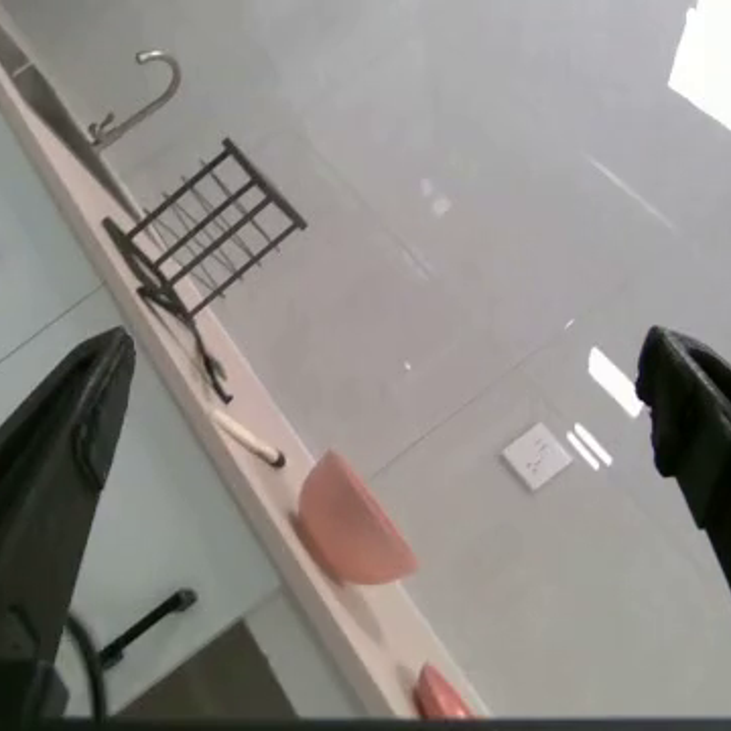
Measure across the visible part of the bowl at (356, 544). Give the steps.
Physical size ~ 11.8 cm
Endpoints: (307, 476), (383, 582)
Size in the image = sqrt((383 - 307)**2 + (582 - 476)**2) = 130 px
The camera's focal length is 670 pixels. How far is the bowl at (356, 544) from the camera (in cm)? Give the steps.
Distance from the camera = focal length * physical size / size in the image = 670 * 11.8 / 130 = 60.8 cm
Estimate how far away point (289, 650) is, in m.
0.53
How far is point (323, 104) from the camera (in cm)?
154.8
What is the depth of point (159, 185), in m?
1.57
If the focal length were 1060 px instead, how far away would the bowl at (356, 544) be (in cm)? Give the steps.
Distance from the camera = focal length * physical size / size in the image = 1060 * 11.8 / 130 = 96.2 cm
